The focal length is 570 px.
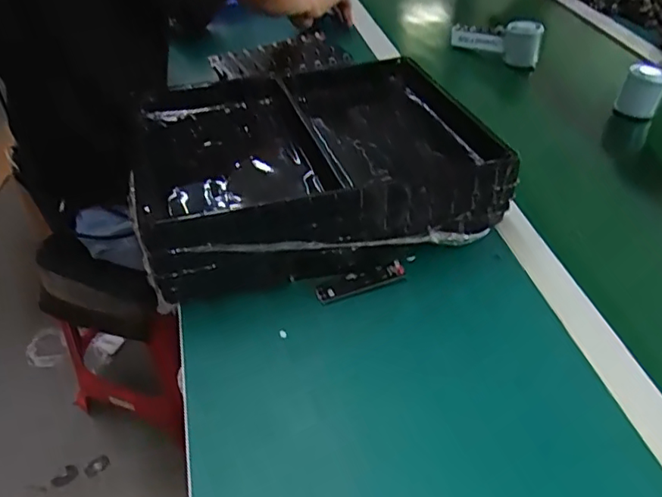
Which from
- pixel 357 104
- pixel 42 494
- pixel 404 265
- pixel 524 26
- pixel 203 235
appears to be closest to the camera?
pixel 203 235

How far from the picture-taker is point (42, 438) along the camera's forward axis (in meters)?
1.307

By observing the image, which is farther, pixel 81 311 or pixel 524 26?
pixel 81 311

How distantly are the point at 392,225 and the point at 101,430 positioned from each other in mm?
975

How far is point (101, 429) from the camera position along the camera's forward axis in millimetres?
1237

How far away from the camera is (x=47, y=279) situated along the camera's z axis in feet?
3.474

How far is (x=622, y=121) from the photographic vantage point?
832 millimetres

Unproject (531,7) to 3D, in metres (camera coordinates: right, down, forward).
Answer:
(0.615, -0.741, 1.747)

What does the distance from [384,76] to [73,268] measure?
0.644 meters

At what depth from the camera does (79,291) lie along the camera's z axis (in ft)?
3.317

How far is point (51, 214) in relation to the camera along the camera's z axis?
0.992 meters

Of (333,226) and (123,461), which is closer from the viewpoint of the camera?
(333,226)

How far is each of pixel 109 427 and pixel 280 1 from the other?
0.927 m

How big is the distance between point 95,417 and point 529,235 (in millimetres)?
1048

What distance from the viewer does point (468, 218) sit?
0.585m

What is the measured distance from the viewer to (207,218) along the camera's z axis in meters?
0.504

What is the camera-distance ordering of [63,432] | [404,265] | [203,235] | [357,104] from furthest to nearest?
[63,432]
[357,104]
[404,265]
[203,235]

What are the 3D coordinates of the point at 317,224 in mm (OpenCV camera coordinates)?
(-12, -22, 521)

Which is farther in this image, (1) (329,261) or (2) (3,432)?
(2) (3,432)

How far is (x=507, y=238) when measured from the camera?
59.9 cm

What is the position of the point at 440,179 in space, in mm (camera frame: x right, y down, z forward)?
(107, -67, 552)

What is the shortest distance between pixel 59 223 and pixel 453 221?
2.410ft

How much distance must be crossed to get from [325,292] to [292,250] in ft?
0.168
